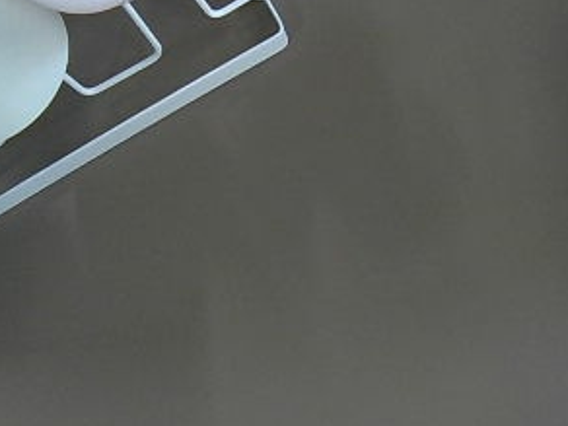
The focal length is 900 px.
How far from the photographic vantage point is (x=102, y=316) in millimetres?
429

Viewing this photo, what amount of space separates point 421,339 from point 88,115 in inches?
7.74

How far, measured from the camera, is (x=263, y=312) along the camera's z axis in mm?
417

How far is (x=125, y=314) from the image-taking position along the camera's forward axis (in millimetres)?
428

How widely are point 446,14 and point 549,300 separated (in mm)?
146

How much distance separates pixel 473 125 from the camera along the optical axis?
0.42 metres

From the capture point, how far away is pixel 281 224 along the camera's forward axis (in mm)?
426

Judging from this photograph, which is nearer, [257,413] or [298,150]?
[257,413]

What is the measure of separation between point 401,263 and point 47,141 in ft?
0.61

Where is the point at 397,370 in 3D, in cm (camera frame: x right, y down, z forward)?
(5.1, 7.1, 39.9)

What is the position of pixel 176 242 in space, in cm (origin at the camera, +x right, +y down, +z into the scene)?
(-5.1, 1.4, 43.3)

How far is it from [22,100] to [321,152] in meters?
0.14

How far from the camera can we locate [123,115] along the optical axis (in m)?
0.45

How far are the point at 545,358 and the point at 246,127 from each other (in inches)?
6.98

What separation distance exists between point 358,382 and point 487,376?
0.06m

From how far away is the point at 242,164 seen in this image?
17.20 inches

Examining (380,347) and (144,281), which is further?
(144,281)

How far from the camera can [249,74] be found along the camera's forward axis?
448mm

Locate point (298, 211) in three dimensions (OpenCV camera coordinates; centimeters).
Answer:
(0.7, -0.1, 42.6)

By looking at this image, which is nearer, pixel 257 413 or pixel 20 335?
pixel 257 413

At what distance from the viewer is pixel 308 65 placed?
1.457ft
